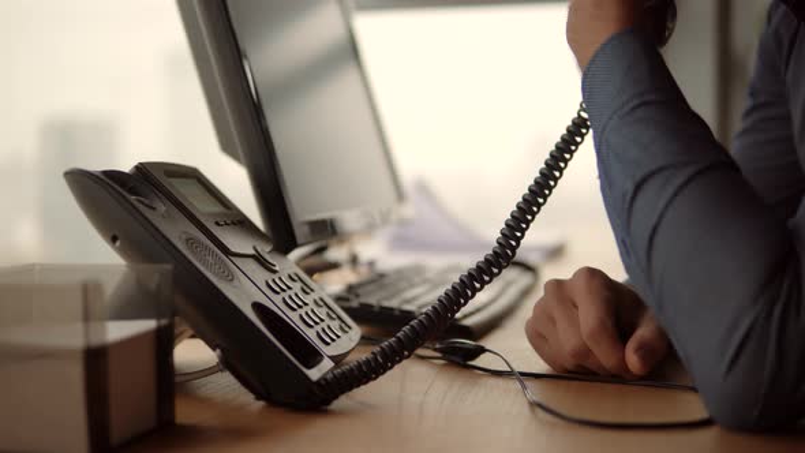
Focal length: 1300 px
Q: Which is nearer to us in this shot, the shirt cuff @ column 624, row 77 or the computer keyboard @ column 426, row 289?
A: The shirt cuff.
Q: will need to grip the shirt cuff @ column 624, row 77, how wide is it
Give it in m.
A: 0.08 metres.
